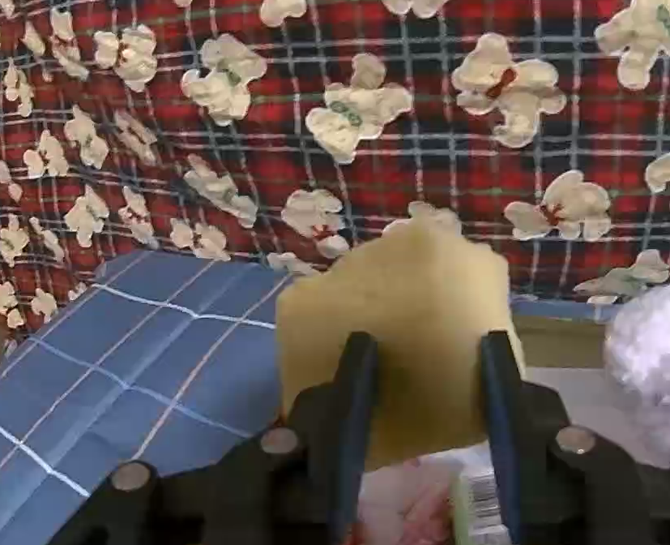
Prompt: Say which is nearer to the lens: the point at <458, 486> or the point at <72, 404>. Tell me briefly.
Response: The point at <458, 486> is closest.

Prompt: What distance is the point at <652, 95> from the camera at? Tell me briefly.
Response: 24.9 cm, roughly.

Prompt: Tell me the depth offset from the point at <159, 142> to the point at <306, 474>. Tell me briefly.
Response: Approximately -34.0 cm.

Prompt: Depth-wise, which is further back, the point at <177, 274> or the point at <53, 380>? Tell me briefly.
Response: Looks like the point at <177, 274>.

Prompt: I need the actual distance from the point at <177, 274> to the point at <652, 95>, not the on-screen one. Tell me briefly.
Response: Around 43.7 cm.

